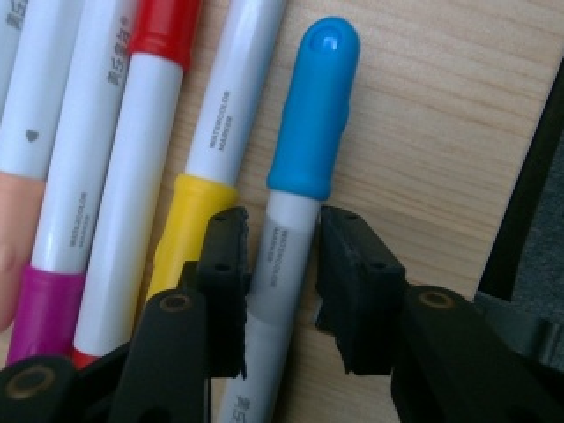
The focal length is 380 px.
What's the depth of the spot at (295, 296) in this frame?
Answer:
9.0 centimeters
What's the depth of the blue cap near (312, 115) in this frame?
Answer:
9.5 centimeters
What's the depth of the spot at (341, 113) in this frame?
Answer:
9.2 centimeters
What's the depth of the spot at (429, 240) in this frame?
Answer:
11.5 centimeters
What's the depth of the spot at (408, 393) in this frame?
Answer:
6.9 centimeters
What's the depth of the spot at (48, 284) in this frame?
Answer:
9.8 centimeters
